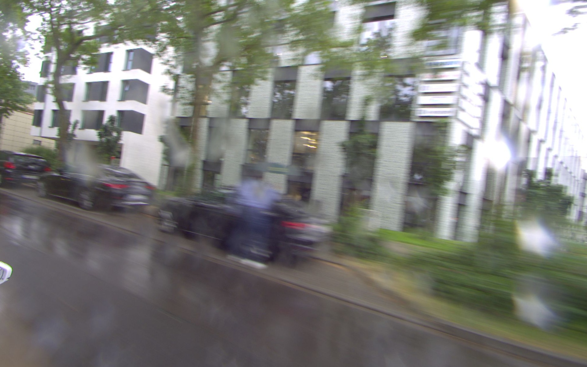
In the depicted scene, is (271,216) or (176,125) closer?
(271,216)

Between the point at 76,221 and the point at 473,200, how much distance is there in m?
20.8

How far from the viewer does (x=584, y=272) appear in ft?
15.0

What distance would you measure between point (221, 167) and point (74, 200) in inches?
586

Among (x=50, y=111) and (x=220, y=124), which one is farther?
(x=50, y=111)

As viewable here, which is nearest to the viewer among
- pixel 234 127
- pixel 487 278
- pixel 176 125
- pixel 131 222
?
pixel 487 278

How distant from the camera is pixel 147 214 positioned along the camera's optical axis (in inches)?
398

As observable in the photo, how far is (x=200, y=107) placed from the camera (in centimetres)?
1119

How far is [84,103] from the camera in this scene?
1332 inches

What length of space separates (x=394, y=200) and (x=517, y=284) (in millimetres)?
13710

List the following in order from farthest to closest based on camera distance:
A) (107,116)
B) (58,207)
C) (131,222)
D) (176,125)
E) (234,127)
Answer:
(107,116) → (234,127) → (176,125) → (58,207) → (131,222)

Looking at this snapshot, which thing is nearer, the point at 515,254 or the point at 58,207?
the point at 515,254

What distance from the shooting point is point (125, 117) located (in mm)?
30348

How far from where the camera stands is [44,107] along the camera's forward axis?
124ft

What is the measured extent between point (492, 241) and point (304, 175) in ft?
51.6

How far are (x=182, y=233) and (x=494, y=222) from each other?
22.7ft

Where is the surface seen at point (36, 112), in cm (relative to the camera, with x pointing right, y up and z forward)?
(-3305, 973, 3856)

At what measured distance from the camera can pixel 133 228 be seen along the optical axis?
298 inches

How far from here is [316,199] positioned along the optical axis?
20.4 meters

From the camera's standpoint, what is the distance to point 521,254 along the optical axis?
5364mm

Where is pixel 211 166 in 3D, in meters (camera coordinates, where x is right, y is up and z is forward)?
(-6.87, 2.03, 24.80)

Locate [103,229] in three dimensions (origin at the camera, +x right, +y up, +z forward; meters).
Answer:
(-4.48, -0.85, 7.07)

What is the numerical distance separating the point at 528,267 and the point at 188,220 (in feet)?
21.7
